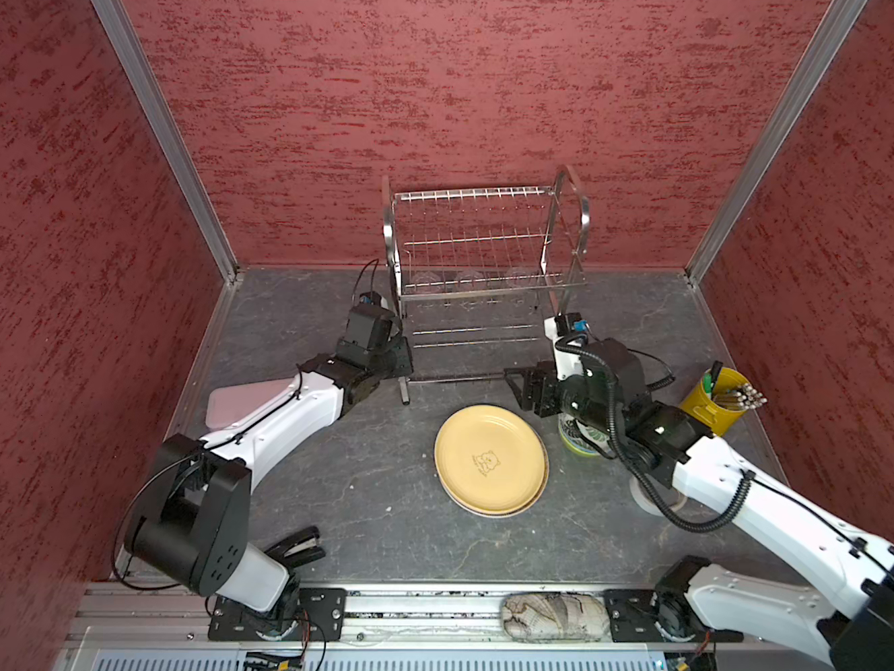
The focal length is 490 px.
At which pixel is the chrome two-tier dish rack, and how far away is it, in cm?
(475, 300), 104.4 cm
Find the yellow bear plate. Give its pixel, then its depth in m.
(489, 461), 0.886 m
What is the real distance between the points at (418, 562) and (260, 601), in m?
0.276
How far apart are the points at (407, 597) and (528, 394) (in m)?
0.393
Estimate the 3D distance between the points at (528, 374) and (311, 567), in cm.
48.7
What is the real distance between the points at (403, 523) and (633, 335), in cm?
65.0
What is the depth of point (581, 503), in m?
0.872
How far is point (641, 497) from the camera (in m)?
0.853
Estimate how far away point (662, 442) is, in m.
0.550
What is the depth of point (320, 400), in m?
0.584
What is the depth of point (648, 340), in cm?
110.3
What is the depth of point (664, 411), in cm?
59.4
